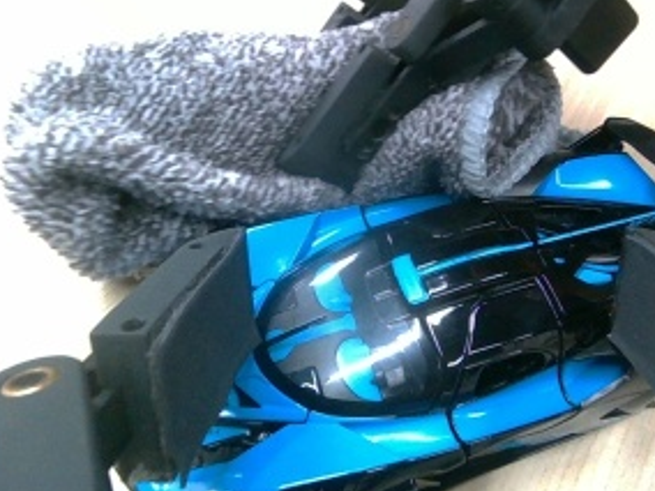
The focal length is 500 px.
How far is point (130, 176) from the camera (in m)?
0.107
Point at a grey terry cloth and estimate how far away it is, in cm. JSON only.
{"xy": [153, 121], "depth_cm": 11.4}
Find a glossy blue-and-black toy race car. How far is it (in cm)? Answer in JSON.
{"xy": [434, 365], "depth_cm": 9.8}
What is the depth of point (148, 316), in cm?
6.1
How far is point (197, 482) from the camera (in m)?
0.084
